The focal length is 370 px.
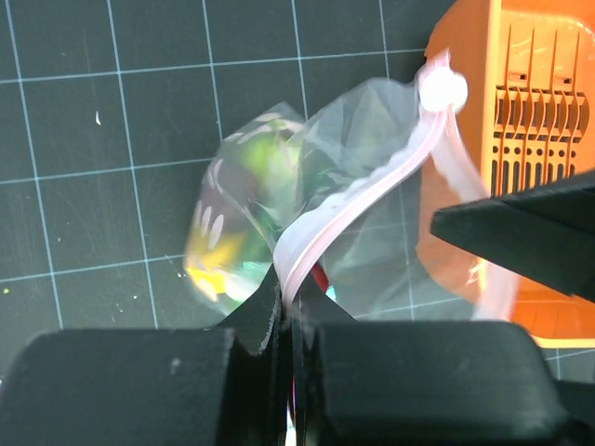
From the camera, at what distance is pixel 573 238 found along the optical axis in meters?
0.136

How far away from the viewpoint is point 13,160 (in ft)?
1.301

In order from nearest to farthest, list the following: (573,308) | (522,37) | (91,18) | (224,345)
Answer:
(224,345)
(573,308)
(91,18)
(522,37)

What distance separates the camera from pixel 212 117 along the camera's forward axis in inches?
16.69

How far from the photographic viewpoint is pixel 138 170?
0.415 metres

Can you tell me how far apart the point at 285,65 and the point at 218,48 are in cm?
8.1

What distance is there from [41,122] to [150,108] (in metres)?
0.118

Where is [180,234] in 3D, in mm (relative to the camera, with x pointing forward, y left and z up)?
(425, 137, -11)

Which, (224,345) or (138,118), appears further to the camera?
(138,118)

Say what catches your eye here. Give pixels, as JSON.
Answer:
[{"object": "pink zipper", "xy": [371, 192]}]

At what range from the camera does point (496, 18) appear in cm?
28.9

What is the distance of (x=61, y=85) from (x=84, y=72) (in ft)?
0.092

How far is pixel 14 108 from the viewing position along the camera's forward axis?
0.394 metres

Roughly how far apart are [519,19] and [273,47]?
305 millimetres

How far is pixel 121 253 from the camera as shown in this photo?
1.368ft

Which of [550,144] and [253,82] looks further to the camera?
[550,144]

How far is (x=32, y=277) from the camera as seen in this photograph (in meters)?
0.405

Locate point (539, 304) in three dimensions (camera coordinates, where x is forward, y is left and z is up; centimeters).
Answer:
(37.1, -24.8, -8.2)
